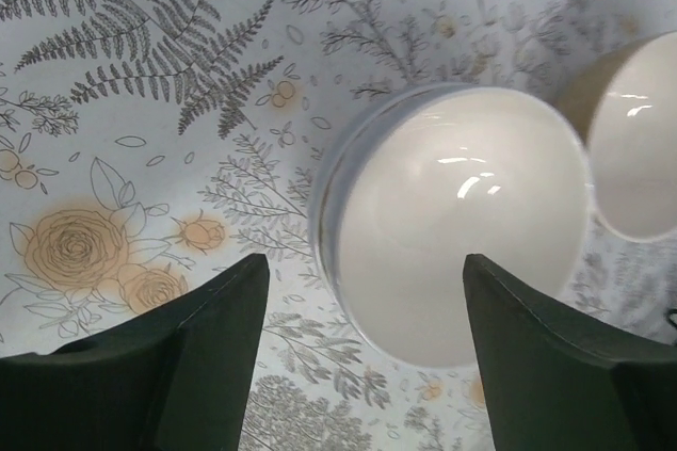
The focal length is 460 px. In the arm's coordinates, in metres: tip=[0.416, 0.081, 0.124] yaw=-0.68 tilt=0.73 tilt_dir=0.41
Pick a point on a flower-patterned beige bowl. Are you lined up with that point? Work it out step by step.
Flower-patterned beige bowl: at (650, 105)
Spot straight below the gripper: (296, 190)
Error right in the picture ≈ 0.216 m
Error up in the picture ≈ 0.043 m
Picture right, in the arm's axes = (cos(yaw), sin(yaw)) = (cos(-0.68), sin(-0.68)) = (0.778, -0.629)
Picture up, in the arm's axes = (-sin(yaw), cos(yaw)) = (0.629, 0.778)
Move = error right * picture right + error up * picture up = 0.216 * (0.778, -0.629) + 0.043 * (0.629, 0.778) = (0.195, -0.102) m
Target = tip + move = (0.416, 0.081) + (0.195, -0.102) = (0.611, -0.021) m
Distance to move = sqrt(0.195^2 + (-0.102)^2) = 0.220 m
Lined up (within 0.02 m)? 0.220 >= 0.02, so no
